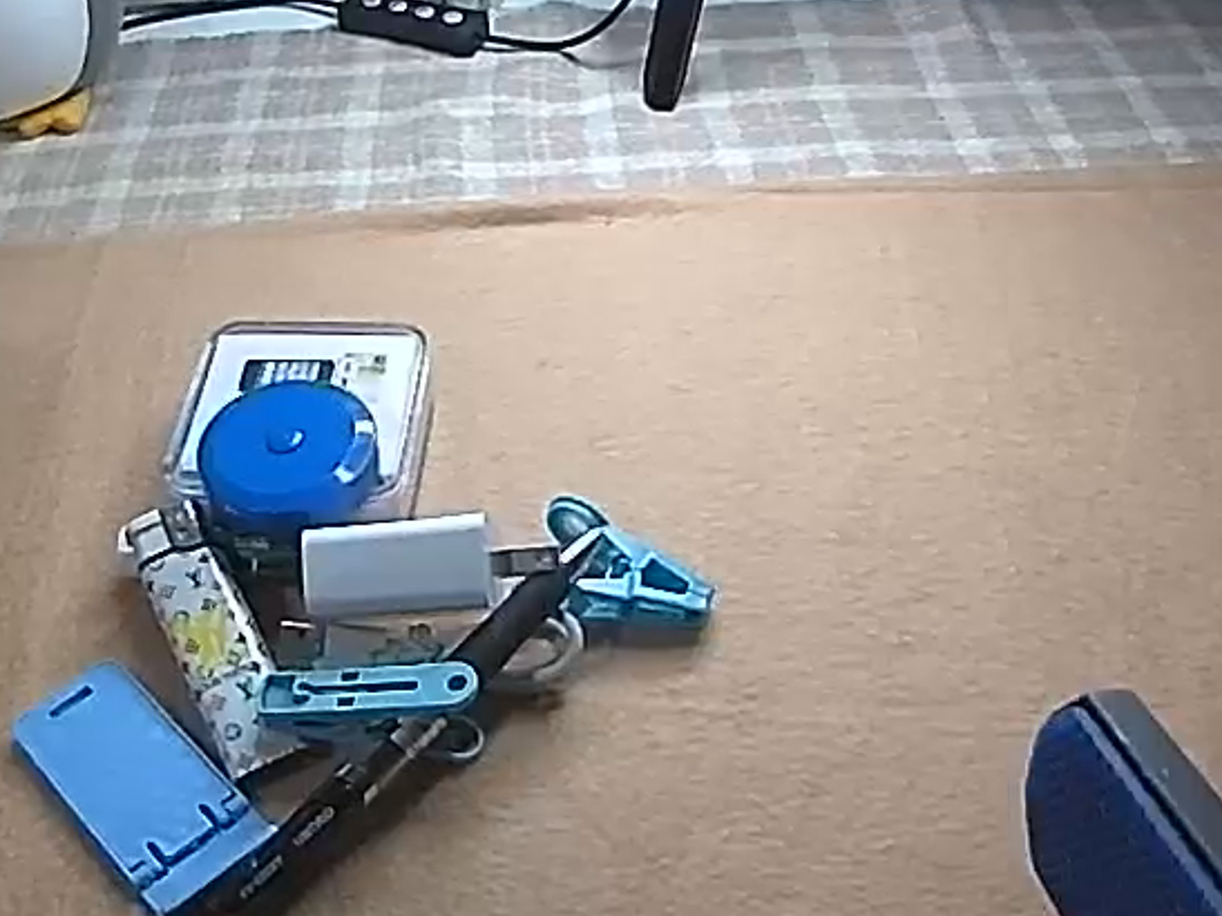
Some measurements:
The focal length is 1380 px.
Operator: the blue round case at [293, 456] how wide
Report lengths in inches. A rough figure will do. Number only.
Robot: 2
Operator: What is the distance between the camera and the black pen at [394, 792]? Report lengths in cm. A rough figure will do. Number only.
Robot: 33
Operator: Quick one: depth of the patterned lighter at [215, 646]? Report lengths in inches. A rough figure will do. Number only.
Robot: 14
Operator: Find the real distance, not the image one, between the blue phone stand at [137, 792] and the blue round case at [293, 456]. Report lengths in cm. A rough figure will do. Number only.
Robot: 10
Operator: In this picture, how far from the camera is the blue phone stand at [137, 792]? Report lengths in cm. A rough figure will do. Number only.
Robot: 33
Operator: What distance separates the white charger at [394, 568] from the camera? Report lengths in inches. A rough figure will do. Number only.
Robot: 13
